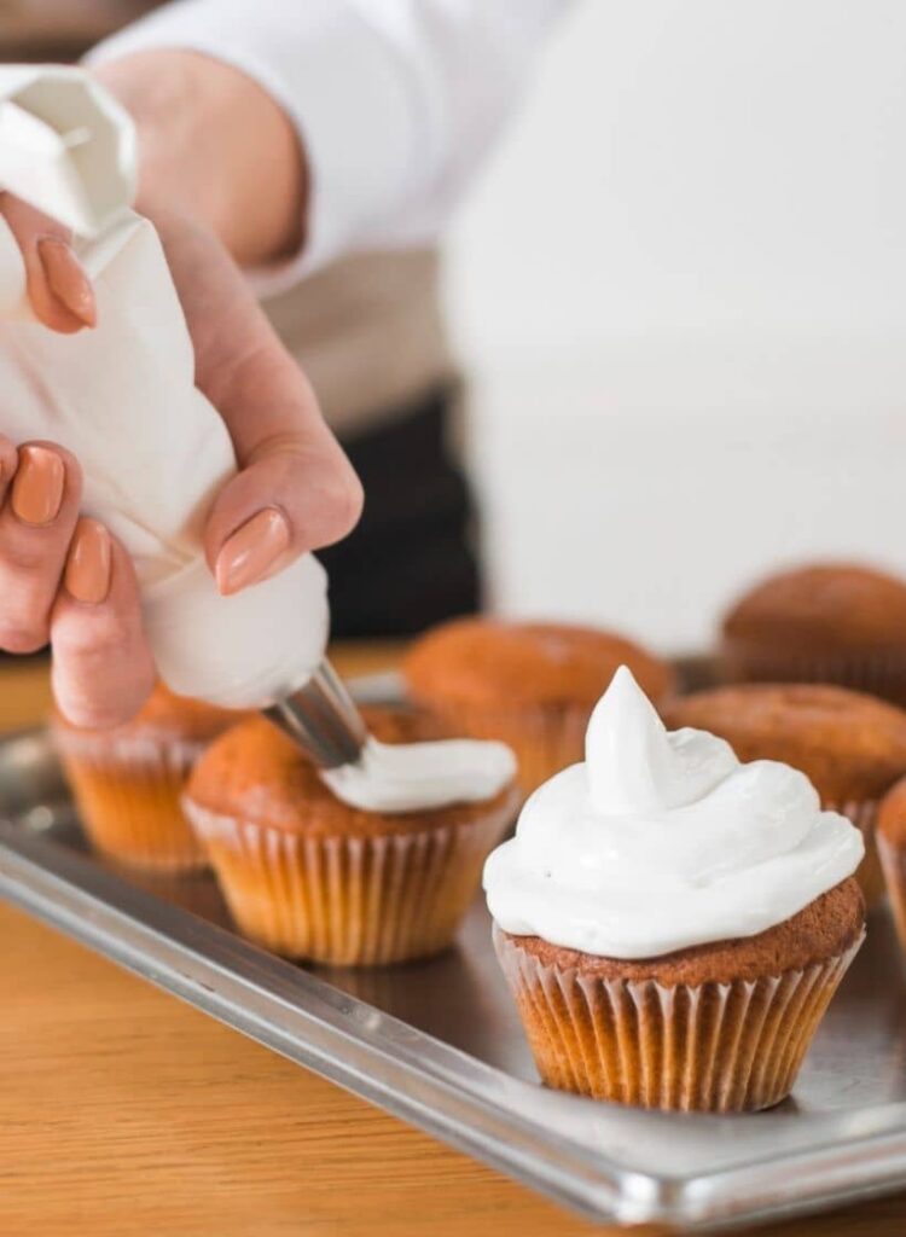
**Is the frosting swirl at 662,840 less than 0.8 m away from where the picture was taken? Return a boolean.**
True

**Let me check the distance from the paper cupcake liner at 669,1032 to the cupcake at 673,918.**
0.025 m.

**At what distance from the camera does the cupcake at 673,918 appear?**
0.544 m.

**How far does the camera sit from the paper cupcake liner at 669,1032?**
0.556 m.

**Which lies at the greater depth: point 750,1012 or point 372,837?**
Point 372,837.

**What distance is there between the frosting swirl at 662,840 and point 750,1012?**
0.037 m.

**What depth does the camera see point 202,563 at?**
0.571 m.

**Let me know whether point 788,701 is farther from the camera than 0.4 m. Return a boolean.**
True

